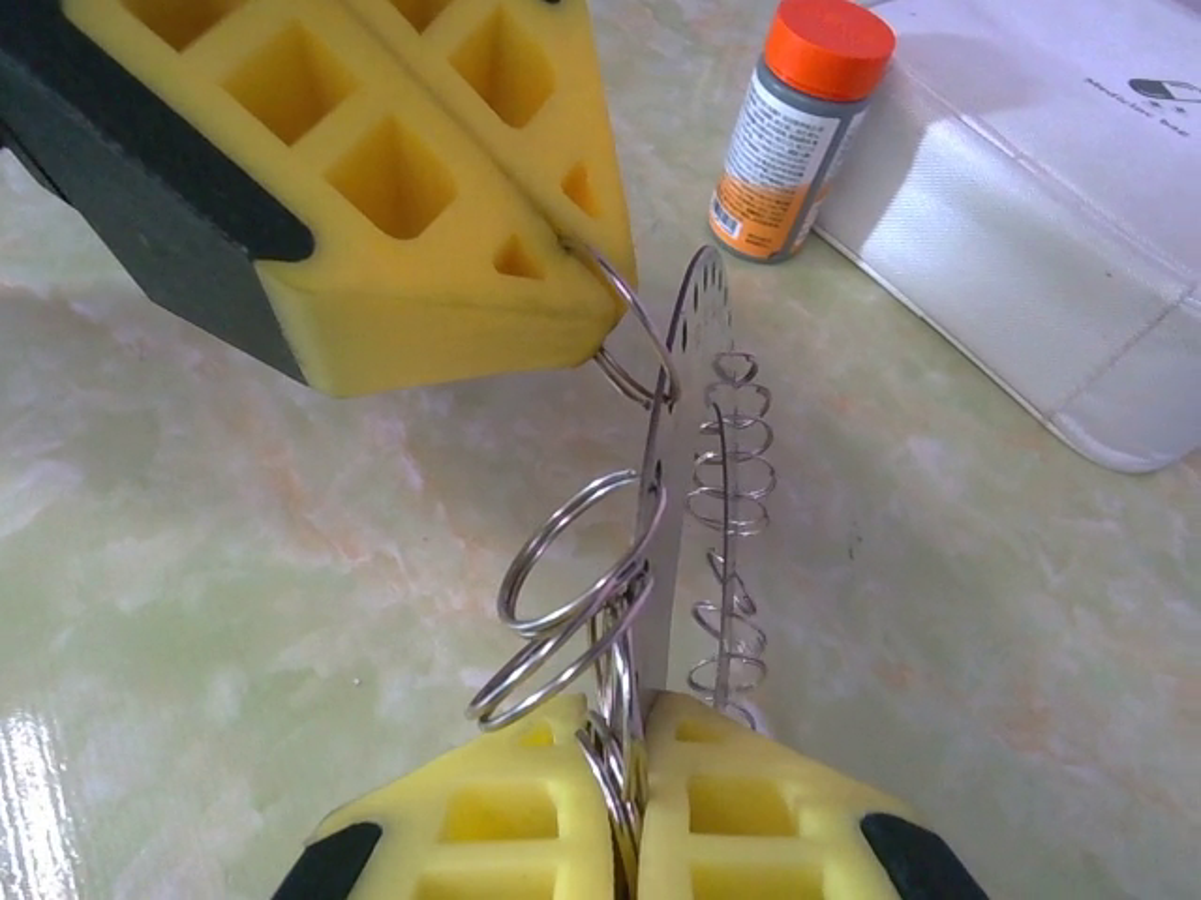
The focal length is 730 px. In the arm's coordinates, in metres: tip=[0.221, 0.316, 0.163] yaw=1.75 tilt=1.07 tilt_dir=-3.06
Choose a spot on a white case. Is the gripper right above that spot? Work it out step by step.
White case: pixel (1016, 192)
Going straight down, the gripper lands at: (536, 870)
Gap right in the image: about 0.182 m
Gap up in the image: about 0.237 m
Image right, in the arm's axes = (cos(yaw), sin(yaw)) = (cos(1.75), sin(1.75)) = (-0.178, 0.984)
Image up, in the arm's axes = (-sin(yaw), cos(yaw)) = (-0.984, -0.178)
Move = gap right * image right + gap up * image up = 0.182 * (-0.178, 0.984) + 0.237 * (-0.984, -0.178) = (-0.266, 0.137) m
Goal = tip + move = (0.221, 0.316) + (-0.266, 0.137) = (-0.045, 0.453) m
Length of the move = sqrt((-0.266)^2 + 0.137^2) = 0.299 m
Lined up (within 0.02 m)? 0.299 >= 0.02, so no
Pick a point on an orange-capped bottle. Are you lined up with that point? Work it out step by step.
Orange-capped bottle: pixel (819, 70)
Going straight down, the gripper lands at: (536, 870)
Gap right in the image: about 0.093 m
Gap up in the image: about 0.268 m
Image right, in the arm's axes = (cos(yaw), sin(yaw)) = (cos(1.75), sin(1.75)) = (-0.178, 0.984)
Image up, in the arm's axes = (-sin(yaw), cos(yaw)) = (-0.984, -0.178)
Move = gap right * image right + gap up * image up = 0.093 * (-0.178, 0.984) + 0.268 * (-0.984, -0.178) = (-0.280, 0.044) m
Goal = tip + move = (0.221, 0.316) + (-0.280, 0.044) = (-0.059, 0.360) m
Length of the move = sqrt((-0.280)^2 + 0.044^2) = 0.283 m
Lined up (within 0.02 m)? 0.283 >= 0.02, so no
